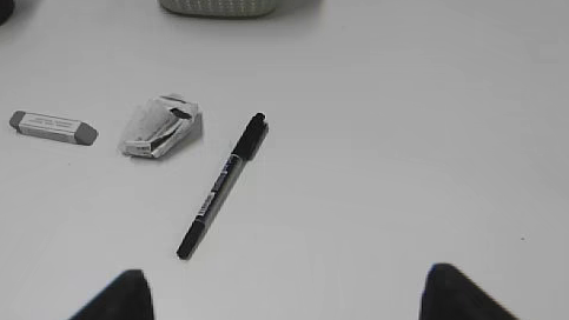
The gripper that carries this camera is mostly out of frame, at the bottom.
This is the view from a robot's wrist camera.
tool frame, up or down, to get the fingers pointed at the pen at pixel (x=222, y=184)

down

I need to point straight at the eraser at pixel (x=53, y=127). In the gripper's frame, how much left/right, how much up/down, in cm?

17.7 left / 6.6 down

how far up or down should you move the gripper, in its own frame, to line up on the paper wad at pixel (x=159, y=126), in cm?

6.2 down

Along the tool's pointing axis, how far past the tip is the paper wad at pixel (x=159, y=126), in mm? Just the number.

322

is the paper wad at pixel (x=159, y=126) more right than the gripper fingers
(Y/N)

N

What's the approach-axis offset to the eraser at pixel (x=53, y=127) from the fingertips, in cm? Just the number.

33.4

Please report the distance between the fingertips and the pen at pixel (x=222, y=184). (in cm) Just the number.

30.4

